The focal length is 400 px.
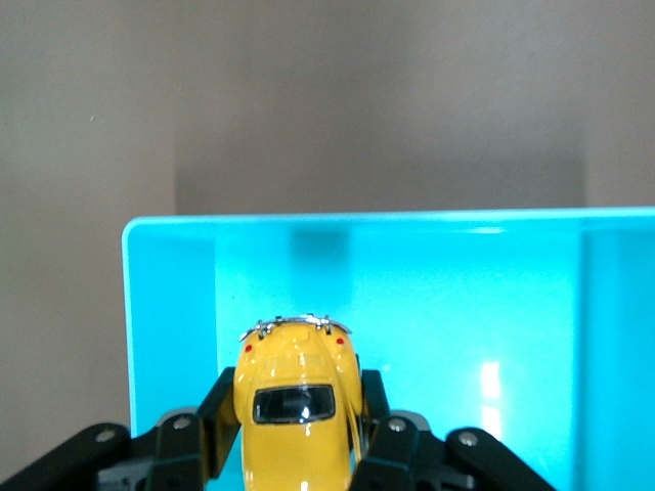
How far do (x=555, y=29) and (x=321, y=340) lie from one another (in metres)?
0.287

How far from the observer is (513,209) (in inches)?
11.64

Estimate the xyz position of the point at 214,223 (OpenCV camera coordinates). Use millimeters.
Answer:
(-66, -14, 228)

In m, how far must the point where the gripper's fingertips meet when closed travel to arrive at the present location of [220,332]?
0.204

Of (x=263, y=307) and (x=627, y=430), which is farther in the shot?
(x=263, y=307)

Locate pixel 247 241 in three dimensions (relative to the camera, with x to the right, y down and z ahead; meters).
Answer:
(-0.071, -0.004, 0.340)

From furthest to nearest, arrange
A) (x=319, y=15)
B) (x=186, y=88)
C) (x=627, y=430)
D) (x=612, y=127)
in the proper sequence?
(x=186, y=88) > (x=319, y=15) > (x=612, y=127) > (x=627, y=430)

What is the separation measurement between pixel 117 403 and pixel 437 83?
0.409 metres

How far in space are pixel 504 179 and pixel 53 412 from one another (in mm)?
478

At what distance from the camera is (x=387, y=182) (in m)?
0.314

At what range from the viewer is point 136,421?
0.250 metres

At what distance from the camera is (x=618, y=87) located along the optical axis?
0.276 m

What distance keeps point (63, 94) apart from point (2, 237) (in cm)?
15.9

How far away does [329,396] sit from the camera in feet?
0.418

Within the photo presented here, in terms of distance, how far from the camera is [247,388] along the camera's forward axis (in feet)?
0.436

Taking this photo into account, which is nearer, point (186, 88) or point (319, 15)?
point (319, 15)

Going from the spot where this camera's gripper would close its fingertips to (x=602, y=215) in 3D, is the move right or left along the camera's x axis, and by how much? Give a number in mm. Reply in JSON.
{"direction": "right", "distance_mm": 132}

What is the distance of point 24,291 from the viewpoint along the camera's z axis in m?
0.397

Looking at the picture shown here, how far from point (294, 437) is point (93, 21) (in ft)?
1.341

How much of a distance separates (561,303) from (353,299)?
0.154 m

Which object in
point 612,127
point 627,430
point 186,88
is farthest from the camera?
point 186,88

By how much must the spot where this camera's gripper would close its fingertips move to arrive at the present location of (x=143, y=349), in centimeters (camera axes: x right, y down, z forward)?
(-11.2, 0.8, 9.5)

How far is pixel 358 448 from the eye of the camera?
0.132 metres

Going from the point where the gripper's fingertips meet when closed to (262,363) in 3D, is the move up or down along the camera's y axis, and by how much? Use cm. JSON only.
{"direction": "up", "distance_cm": 2.0}

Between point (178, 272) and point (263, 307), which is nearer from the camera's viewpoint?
point (178, 272)

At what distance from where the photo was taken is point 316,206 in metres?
0.327

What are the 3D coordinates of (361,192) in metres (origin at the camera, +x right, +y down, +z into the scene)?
(0.025, -0.044, 0.319)
